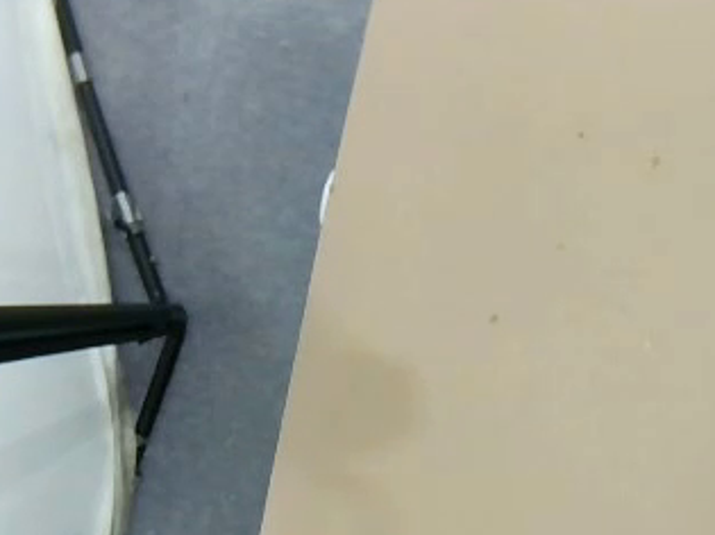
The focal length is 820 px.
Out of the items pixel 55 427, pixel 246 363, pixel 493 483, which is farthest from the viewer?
pixel 246 363

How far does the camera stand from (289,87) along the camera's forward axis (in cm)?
135.3

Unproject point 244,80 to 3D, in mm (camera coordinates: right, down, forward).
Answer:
(-191, -318, 1363)

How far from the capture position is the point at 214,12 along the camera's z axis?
137.3cm

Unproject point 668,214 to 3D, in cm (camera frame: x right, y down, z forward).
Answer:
(13.2, -2.5, 33.6)

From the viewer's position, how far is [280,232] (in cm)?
134.5

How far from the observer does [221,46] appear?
4.493 feet

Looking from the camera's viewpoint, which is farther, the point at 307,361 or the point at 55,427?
the point at 55,427

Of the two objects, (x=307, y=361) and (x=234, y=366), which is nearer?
(x=307, y=361)

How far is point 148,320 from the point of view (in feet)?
3.499

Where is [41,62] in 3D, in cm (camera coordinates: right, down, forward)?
(-54.7, -36.8, 134.4)

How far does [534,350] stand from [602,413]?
4.0 cm

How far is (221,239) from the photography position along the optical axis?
1357 mm

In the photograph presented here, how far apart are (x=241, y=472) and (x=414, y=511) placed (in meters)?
1.050

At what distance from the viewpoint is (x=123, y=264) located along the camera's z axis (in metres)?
1.384

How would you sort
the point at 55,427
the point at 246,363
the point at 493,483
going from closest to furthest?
1. the point at 493,483
2. the point at 55,427
3. the point at 246,363

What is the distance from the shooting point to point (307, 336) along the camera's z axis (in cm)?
34.3

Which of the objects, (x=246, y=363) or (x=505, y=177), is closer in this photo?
(x=505, y=177)

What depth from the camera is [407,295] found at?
34.2 cm

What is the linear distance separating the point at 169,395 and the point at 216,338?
12.9cm

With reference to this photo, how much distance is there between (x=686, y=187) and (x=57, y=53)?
1294 millimetres

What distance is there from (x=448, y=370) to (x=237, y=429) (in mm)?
1055

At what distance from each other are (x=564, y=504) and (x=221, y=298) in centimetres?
106.8
